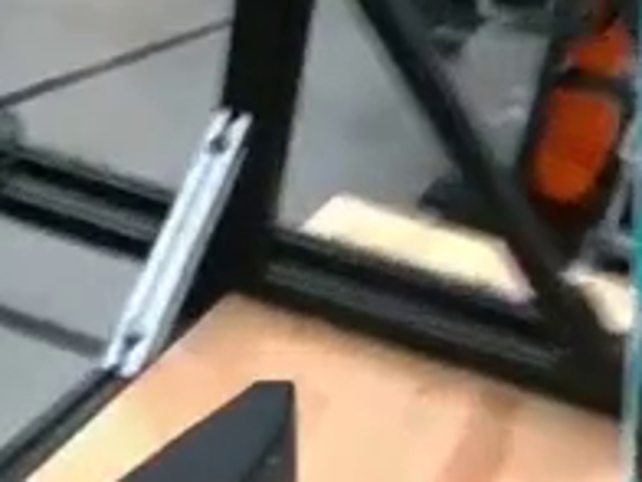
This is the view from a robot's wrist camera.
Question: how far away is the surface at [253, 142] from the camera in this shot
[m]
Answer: around 0.587m

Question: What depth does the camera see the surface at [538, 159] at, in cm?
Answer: around 260.4cm

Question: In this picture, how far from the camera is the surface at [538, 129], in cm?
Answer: around 259.7cm

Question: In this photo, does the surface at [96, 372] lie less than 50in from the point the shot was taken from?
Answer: yes

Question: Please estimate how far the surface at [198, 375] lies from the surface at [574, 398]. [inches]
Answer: around 8.1in

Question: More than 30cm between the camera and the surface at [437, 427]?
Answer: yes

